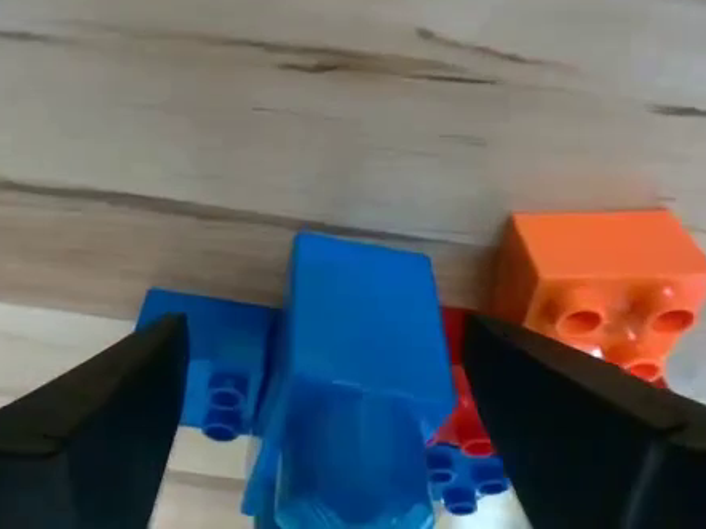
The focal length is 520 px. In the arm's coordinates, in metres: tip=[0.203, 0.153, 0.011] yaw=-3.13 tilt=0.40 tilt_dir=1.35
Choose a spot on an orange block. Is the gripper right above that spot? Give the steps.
Orange block: pixel (606, 293)
Spot straight below the gripper: (333, 331)
Error right in the picture ≈ 0.051 m
Error up in the picture ≈ 0.012 m
Picture right, in the arm's axes = (cos(yaw), sin(yaw)) = (cos(-3.13), sin(-3.13)) = (-1.000, -0.012)
Picture up, in the arm's axes = (-sin(yaw), cos(yaw)) = (0.012, -1.000)
Move = error right × picture right + error up × picture up = 0.051 × (-1.000, -0.012) + 0.012 × (0.012, -1.000) = (-0.051, -0.013) m
New position = tip + move = (0.203, 0.153) + (-0.051, -0.013) = (0.152, 0.140) m
Length of the move = √((-0.051)² + (-0.013)²) = 0.053 m
Lined up (within 0.02 m)? 0.053 ≥ 0.02, so no
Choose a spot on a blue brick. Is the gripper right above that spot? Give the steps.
Blue brick: pixel (356, 352)
Spot straight below the gripper: (333, 331)
Error right in the picture ≈ 0.004 m
Error up in the picture ≈ 0.009 m (as if seen from straight overhead; perspective puts the point's pixel below the landing spot)
Picture right, in the arm's axes = (cos(yaw), sin(yaw)) = (cos(-3.13), sin(-3.13)) = (-1.000, -0.012)
Picture up, in the arm's axes = (-sin(yaw), cos(yaw)) = (0.012, -1.000)
Move = error right × picture right + error up × picture up = 0.004 × (-1.000, -0.012) + 0.009 × (0.012, -1.000) = (-0.004, -0.009) m
New position = tip + move = (0.203, 0.153) + (-0.004, -0.009) = (0.199, 0.144) m
Length of the move = √((-0.004)² + (-0.009)²) = 0.010 m
Lined up (within 0.02 m)? 0.010 < 0.02, so yes
